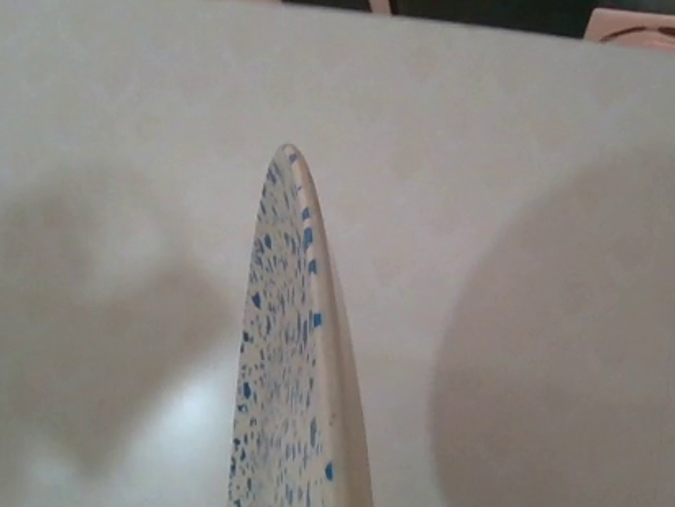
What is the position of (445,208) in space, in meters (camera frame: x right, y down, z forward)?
(0.074, -0.030, 0.442)

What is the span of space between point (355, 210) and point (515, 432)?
7.35 inches

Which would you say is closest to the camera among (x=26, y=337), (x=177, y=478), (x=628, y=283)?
(x=628, y=283)

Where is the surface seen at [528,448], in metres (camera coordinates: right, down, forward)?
(0.128, 0.131, 0.417)

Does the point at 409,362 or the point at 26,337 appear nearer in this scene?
the point at 409,362

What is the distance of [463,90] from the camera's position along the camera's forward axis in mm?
448

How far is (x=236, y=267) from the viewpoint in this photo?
0.460 meters

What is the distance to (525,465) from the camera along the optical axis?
0.416m

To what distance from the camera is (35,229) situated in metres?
0.491

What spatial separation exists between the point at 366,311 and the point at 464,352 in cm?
7.2

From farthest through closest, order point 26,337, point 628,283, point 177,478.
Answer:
point 26,337
point 177,478
point 628,283

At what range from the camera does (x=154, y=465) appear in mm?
456

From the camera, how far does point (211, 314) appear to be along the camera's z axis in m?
0.460

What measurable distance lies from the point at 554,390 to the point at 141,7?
40.3 cm

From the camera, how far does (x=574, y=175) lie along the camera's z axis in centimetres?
43.2

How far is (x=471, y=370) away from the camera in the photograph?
42.8 centimetres

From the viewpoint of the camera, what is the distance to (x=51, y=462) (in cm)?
47.0

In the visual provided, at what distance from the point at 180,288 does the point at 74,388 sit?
110 millimetres

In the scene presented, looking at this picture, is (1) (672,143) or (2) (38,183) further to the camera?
(2) (38,183)

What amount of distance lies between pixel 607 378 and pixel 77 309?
37.8cm

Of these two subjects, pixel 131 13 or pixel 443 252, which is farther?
pixel 131 13

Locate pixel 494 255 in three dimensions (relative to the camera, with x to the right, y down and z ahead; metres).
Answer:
(0.107, 0.002, 0.434)

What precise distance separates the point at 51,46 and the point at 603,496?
51.1 centimetres
